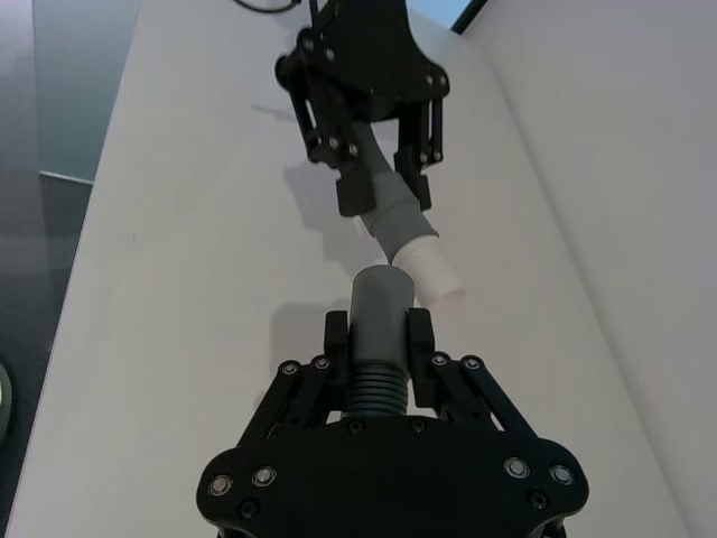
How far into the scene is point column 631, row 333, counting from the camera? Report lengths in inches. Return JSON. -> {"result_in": 16.9}
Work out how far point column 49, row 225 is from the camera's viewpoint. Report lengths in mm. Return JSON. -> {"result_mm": 1041}
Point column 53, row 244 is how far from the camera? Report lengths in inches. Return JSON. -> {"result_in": 40.3}
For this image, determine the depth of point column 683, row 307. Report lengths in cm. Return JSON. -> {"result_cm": 39.1}
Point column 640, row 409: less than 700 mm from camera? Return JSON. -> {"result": true}
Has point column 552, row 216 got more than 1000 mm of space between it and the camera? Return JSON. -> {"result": false}
